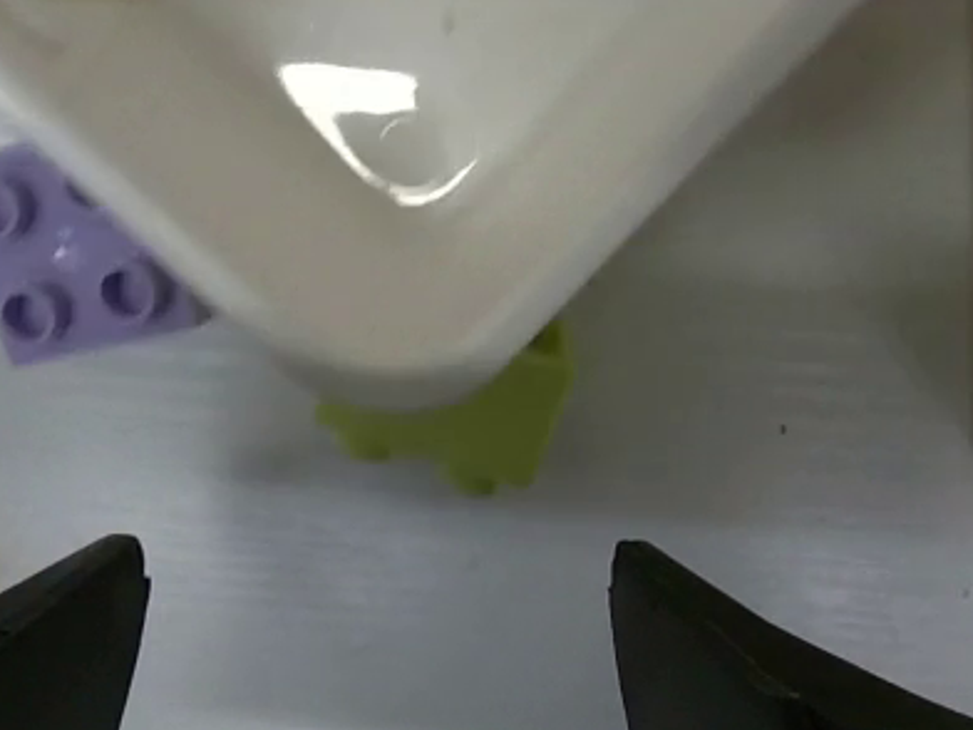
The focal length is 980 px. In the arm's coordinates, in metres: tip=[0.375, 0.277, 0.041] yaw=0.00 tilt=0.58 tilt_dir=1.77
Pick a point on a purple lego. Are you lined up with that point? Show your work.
Purple lego: at (73, 284)
Going straight down, the gripper lands at: (396, 507)
Gap right in the picture ≈ -0.045 m
Gap up in the picture ≈ 0.042 m
Picture right, in the arm's axes = (cos(yaw), sin(yaw)) = (cos(0.00), sin(0.00)) = (1.000, 0.000)
Picture up, in the arm's axes = (-sin(yaw), cos(yaw)) = (0.000, 1.000)
Move = gap right × picture right + gap up × picture up = -0.045 × (1.000, 0.000) + 0.042 × (0.000, 1.000) = (-0.045, 0.042) m
Target = tip + move = (0.375, 0.277) + (-0.045, 0.042) = (0.330, 0.319) m
Length of the move = √((-0.045)² + 0.042²) = 0.062 m
Lined up (within 0.02 m)? 0.062 ≥ 0.02, so no
